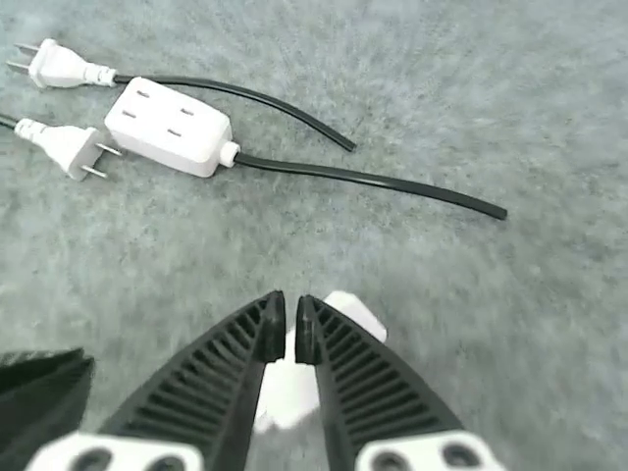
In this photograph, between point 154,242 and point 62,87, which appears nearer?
point 154,242

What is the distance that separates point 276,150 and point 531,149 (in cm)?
12.5

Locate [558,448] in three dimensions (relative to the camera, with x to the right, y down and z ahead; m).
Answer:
(0.089, 0.081, 0.168)

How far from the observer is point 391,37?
24.3cm

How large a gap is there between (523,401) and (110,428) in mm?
153

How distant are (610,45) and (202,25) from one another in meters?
0.225

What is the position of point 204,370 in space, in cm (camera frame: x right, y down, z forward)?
(-2.5, 2.8, 9.3)

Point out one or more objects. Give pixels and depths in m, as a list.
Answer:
- white outlet block (169, 129): 0.195 m

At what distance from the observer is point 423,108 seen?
225 mm

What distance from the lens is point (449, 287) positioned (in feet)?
0.626

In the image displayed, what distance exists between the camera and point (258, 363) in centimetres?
10.6

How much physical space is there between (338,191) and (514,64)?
122 mm

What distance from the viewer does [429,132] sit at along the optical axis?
22.0 centimetres

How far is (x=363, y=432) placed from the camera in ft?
0.268

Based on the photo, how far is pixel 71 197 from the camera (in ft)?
0.670

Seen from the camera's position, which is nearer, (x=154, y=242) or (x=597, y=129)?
(x=154, y=242)

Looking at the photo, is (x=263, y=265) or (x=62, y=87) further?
(x=62, y=87)

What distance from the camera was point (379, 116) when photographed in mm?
223
